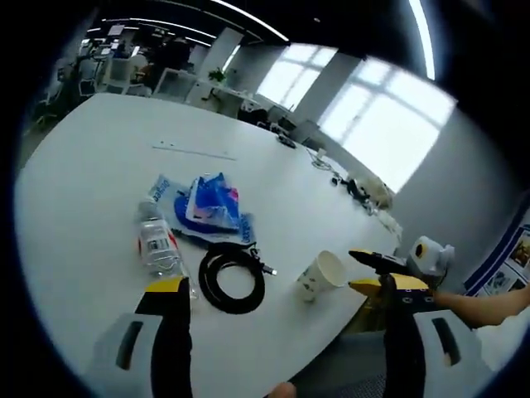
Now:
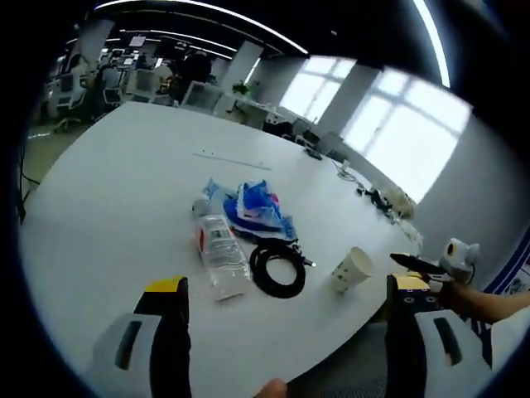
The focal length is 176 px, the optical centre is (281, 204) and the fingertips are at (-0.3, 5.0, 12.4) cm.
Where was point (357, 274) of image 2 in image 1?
[325, 283]
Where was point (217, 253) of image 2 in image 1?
[154, 267]
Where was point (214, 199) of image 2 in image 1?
[162, 198]
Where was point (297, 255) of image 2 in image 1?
[256, 261]
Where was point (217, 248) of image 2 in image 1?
[154, 261]
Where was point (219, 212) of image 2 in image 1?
[165, 215]
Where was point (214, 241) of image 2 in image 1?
[152, 253]
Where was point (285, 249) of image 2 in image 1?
[241, 254]
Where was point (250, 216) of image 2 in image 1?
[200, 218]
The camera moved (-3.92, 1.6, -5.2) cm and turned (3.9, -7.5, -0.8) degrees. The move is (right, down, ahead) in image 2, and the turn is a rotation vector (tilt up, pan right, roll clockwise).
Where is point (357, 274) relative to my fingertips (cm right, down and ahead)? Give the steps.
In image 1: (325, 283)
Lens distortion: significant, but it mostly cancels in the depth
Without the rotation = (325, 283) rotated by (-3.9, 7.5, 0.8) degrees = (351, 303)
Disparity in y = 303 - 274 = 29 px
Pixels from centre = 303 - 204 = 99 px
Depth = (focal length × move down - pixels from centre × move ahead) / disparity = (176 × 1.6 - 99 × (-5.2)) / 29 = (281.6 - (-514.8)) / 29 = 796.4 / 29 = 27.5 cm
Right of the camera ≈ 13.4 cm
Down from the camera ≈ 12.4 cm
From the fingertips = (right, down, depth) - fingertips = (13.4, 12.4, 27.5) - (-0.3, 5.0, 12.4) = (13.7, 7.4, 15.1) cm
Would closing now pinch that exact spot? no
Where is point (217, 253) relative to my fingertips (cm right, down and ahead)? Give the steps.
In image 1: (154, 267)
Lens distortion: too large to triangulate
Depth by eye ≈ 21.9 cm
Right of the camera ≈ -8.7 cm
Down from the camera ≈ 6.6 cm
From the fingertips = (right, down, depth) - fingertips = (-8.7, 6.6, 21.9) - (-0.3, 5.0, 12.4) = (-8.4, 1.6, 9.5) cm
Would closing now pinch that exact spot? no
